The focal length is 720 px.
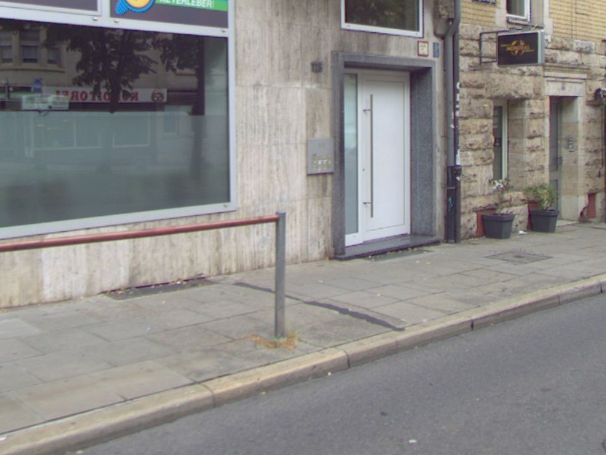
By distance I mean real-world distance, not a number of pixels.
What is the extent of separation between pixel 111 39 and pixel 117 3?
14.0ft

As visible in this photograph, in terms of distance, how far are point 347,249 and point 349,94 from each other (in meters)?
1.97

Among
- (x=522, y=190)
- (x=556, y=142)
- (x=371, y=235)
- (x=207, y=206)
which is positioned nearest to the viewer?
(x=207, y=206)

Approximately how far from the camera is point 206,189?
303 inches

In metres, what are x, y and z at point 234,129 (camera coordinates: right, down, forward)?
(-0.74, -1.02, 7.77)

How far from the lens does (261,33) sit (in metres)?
7.92

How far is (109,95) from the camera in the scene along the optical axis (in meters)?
10.8

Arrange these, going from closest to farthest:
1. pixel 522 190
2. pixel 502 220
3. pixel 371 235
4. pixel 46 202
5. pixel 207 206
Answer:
pixel 46 202, pixel 207 206, pixel 371 235, pixel 502 220, pixel 522 190

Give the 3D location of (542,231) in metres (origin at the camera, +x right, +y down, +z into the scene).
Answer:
(3.80, 0.03, 12.15)

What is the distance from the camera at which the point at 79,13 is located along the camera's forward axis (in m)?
6.24

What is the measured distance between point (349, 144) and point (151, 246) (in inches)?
137

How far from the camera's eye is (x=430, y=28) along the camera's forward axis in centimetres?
1024

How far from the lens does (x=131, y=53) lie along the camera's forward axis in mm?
10276

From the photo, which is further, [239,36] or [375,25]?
[375,25]

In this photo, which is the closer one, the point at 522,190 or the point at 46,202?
the point at 46,202

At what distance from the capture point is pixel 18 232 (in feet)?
19.9

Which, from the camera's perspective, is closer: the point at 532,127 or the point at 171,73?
the point at 171,73

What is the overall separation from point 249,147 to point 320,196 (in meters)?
1.27

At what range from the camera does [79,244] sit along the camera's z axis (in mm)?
6521

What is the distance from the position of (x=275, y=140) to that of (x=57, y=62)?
18.5 feet

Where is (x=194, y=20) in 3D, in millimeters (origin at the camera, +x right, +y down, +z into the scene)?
(-1113, -2050, 7212)

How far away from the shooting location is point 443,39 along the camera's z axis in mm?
10467

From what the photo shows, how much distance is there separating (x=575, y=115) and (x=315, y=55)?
8.11 meters
